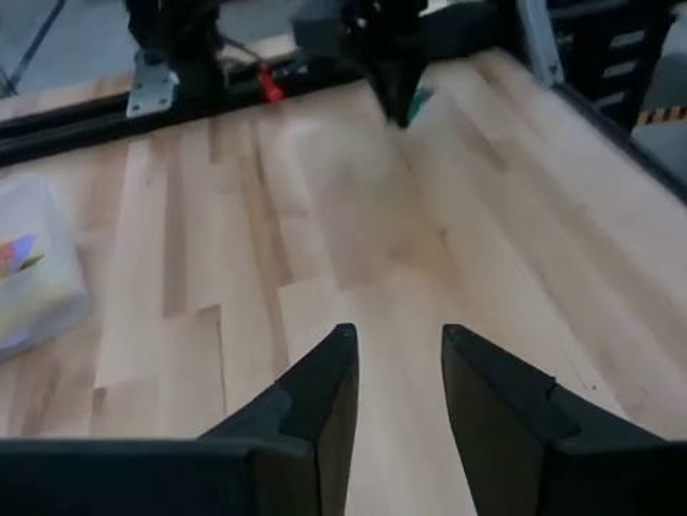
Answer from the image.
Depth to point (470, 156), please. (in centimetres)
42.1 centimetres.
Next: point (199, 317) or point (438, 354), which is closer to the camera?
Point (438, 354).
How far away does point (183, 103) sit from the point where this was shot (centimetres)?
52.6 centimetres.
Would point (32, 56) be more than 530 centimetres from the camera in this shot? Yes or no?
No.
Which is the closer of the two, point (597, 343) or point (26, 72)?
Point (597, 343).
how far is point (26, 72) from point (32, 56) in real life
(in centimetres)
22.4 centimetres.
